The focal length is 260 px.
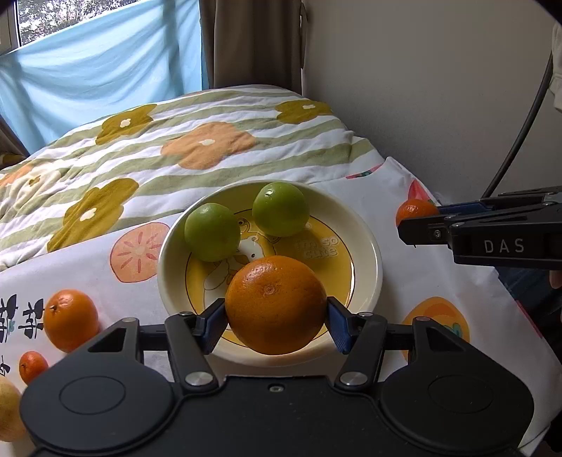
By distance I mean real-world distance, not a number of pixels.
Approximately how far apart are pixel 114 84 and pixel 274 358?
154.5cm

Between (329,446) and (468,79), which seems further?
(468,79)

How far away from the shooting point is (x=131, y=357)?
69mm

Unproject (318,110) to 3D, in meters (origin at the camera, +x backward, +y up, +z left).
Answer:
(-0.879, 0.498, -0.156)

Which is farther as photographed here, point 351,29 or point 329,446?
point 351,29

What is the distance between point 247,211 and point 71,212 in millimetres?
622

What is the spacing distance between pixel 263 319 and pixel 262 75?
1.45 meters

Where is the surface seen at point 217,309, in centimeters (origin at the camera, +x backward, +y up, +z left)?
(-12.8, -3.3, 3.0)

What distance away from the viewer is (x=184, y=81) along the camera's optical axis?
1221 millimetres

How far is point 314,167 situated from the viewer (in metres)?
0.66

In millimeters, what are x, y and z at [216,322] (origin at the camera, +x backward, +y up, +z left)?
(-119, -38, 28)

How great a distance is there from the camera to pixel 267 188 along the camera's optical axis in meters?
0.25

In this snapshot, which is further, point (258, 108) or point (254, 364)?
point (258, 108)

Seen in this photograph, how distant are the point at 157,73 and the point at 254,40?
0.55 metres

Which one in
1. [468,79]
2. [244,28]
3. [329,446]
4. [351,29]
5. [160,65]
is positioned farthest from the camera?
[160,65]

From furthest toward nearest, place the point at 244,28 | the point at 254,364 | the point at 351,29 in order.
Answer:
the point at 244,28
the point at 351,29
the point at 254,364

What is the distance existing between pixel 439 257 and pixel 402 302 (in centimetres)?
8.3

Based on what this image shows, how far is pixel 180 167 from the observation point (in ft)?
2.17

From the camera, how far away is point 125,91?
1087 millimetres

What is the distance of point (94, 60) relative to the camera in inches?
33.92

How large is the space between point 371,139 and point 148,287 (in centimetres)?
100.1

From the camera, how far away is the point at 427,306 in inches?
8.99

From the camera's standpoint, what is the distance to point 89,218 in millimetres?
537
